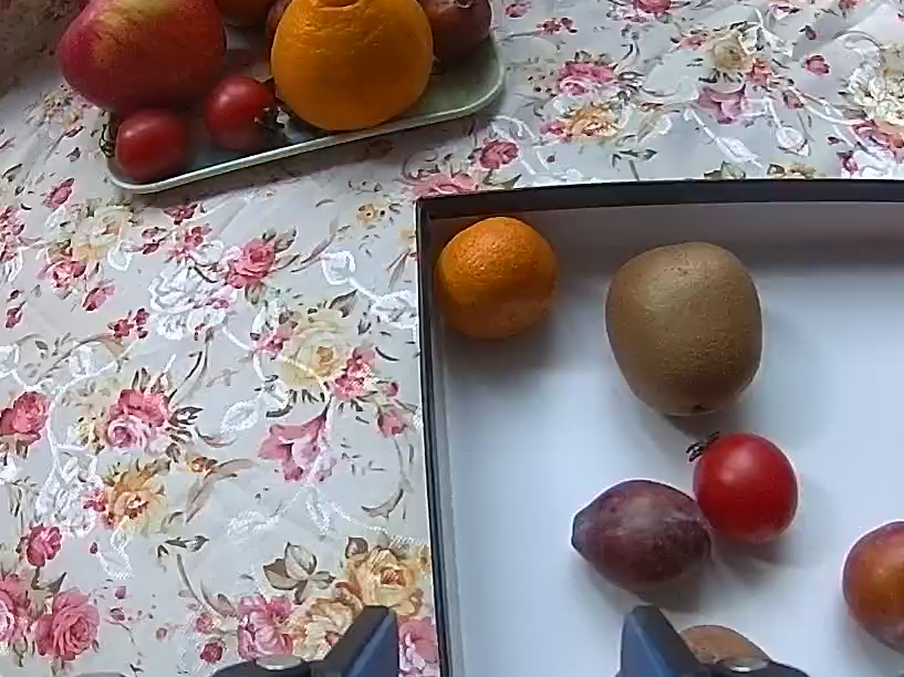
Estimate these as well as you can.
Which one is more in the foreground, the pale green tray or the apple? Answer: apple
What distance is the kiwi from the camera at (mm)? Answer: 255
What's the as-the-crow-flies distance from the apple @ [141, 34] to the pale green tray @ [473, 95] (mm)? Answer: 150
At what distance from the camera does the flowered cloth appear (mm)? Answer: 296
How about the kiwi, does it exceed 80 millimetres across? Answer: no
